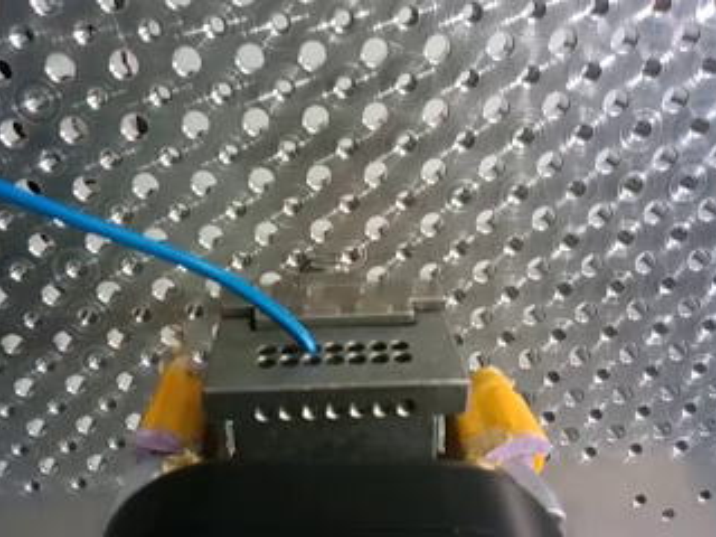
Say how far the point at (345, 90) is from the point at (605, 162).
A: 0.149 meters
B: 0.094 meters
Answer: B
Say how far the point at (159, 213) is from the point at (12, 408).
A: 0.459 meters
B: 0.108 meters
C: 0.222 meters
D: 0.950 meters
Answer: B
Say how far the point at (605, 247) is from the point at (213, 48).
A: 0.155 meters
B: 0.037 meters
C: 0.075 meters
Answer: A
